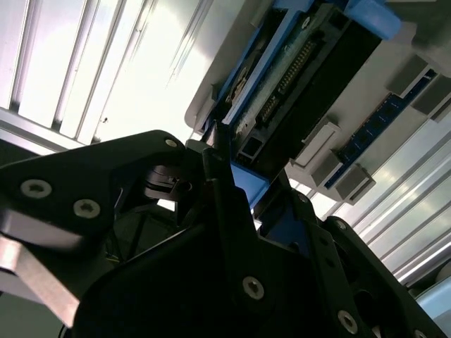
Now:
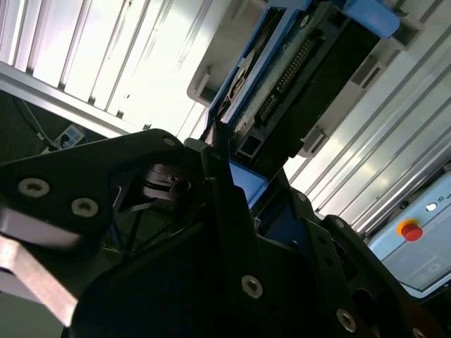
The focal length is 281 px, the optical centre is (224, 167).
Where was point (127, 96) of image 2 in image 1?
[105, 120]
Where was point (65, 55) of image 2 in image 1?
[15, 65]
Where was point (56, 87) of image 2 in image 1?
[8, 107]
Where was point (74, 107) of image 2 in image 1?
[35, 132]
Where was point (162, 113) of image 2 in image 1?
hidden
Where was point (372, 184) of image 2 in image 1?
[423, 232]
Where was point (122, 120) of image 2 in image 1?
hidden
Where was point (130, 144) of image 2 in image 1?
on the gripper
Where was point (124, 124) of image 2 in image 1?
hidden
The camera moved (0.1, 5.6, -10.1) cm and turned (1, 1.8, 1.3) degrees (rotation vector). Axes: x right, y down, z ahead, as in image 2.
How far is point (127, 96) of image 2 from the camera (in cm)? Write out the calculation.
Match in image 1: (105, 120)
Lens distortion: small
Without the rotation = (105, 120) rotated by (-1, -1.8, -1.3) degrees = (94, 127)
Parallax in x = 94 − 127 = -33 px
Pixels from centre = 94 − 224 = -130 px
Depth = (focal length × move right − pixels from centre × move ahead) ÷ parallax = (281 × 0.1 − (-130) × (-10.1)) ÷ (-33) = (28.1 − 1313) ÷ (-33) = -1284.9 ÷ (-33) = 38.9 cm
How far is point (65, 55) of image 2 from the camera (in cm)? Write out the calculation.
Match in image 1: (15, 65)
Lens distortion: small
Without the rotation = (15, 65) rotated by (-1, -1.8, -1.3) degrees = (0, 73)
Parallax in x = 0 − 65 = -65 px
Pixels from centre = 0 − 224 = -224 px
Depth = (focal length × move right − pixels from centre × move ahead) ÷ parallax = (281 × 0.1 − (-224) × (-10.1)) ÷ (-65) = (28.1 − 2262.4) ÷ (-65) = -2234.3 ÷ (-65) = 34.4 cm
